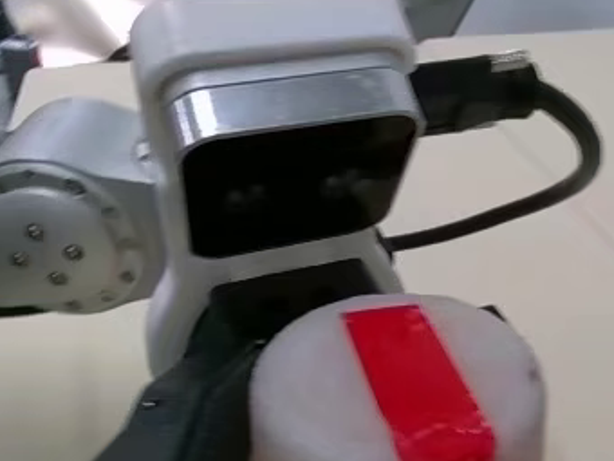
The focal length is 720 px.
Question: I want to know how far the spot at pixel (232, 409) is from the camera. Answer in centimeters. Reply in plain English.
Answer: I'd say 8.7 centimeters.

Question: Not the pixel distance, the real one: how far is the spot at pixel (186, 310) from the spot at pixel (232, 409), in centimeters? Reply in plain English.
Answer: Looks like 7.2 centimeters.

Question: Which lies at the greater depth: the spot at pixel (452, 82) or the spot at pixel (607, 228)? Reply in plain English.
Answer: The spot at pixel (607, 228).

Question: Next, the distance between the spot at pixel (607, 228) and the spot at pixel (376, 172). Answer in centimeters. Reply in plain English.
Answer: Approximately 36.1 centimeters.

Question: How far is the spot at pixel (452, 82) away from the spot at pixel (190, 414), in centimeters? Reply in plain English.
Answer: Best guess: 9.3 centimeters.

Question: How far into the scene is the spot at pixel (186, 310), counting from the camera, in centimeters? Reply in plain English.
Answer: 15.7 centimeters.

